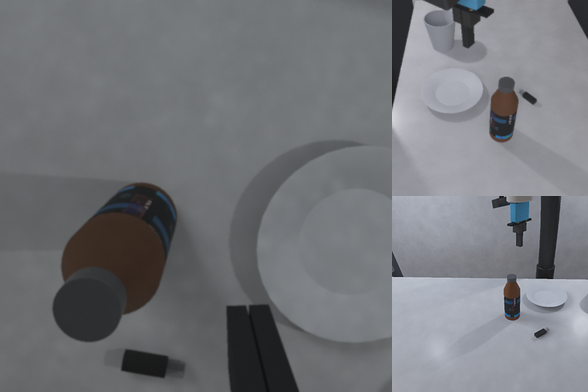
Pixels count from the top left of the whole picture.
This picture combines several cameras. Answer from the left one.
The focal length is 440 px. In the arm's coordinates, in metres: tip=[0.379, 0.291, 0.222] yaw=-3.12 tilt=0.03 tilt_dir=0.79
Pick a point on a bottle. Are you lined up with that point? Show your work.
Bottle: at (114, 261)
Spot straight below the gripper: (222, 182)
Gap right in the picture ≈ -0.055 m
Gap up in the picture ≈ -0.013 m
Picture right, in the arm's axes = (cos(yaw), sin(yaw)) = (cos(-3.12), sin(-3.12)) = (-1.000, -0.022)
Picture up, in the arm's axes = (-sin(yaw), cos(yaw)) = (0.022, -1.000)
Move = gap right · picture right + gap up · picture up = -0.055 · (-1.000, -0.022) + (-0.013) · (0.022, -1.000) = (0.055, 0.014) m
Target = tip + move = (0.379, 0.291) + (0.055, 0.014) = (0.434, 0.305) m
Distance to move = √(0.055² + 0.014²) = 0.057 m
Lined up (within 0.02 m)? 0.057 ≥ 0.02, so no
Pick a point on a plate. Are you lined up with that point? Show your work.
Plate: at (360, 243)
Spot straight below the gripper: (222, 182)
Gap right in the picture ≈ 0.108 m
Gap up in the picture ≈ -0.052 m
Picture right, in the arm's axes = (cos(yaw), sin(yaw)) = (cos(-3.12), sin(-3.12)) = (-1.000, -0.022)
Picture up, in the arm's axes = (-sin(yaw), cos(yaw)) = (0.022, -1.000)
Move = gap right · picture right + gap up · picture up = 0.108 · (-1.000, -0.022) + (-0.052) · (0.022, -1.000) = (-0.109, 0.050) m
Target = tip + move = (0.379, 0.291) + (-0.109, 0.050) = (0.270, 0.341) m
Distance to move = √((-0.109)² + 0.050²) = 0.120 m
Lined up (within 0.02 m)? 0.120 ≥ 0.02, so no
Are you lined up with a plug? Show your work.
Plug: at (152, 365)
Spot straight below the gripper: (222, 182)
Gap right in the picture ≈ -0.061 m
Gap up in the picture ≈ -0.148 m
Picture right, in the arm's axes = (cos(yaw), sin(yaw)) = (cos(-3.12), sin(-3.12)) = (-1.000, -0.022)
Picture up, in the arm's axes = (-sin(yaw), cos(yaw)) = (0.022, -1.000)
Move = gap right · picture right + gap up · picture up = -0.061 · (-1.000, -0.022) + (-0.148) · (0.022, -1.000) = (0.058, 0.149) m
Target = tip + move = (0.379, 0.291) + (0.058, 0.149) = (0.437, 0.440) m
Distance to move = √(0.058² + 0.149²) = 0.160 m
Lined up (within 0.02 m)? 0.160 ≥ 0.02, so no
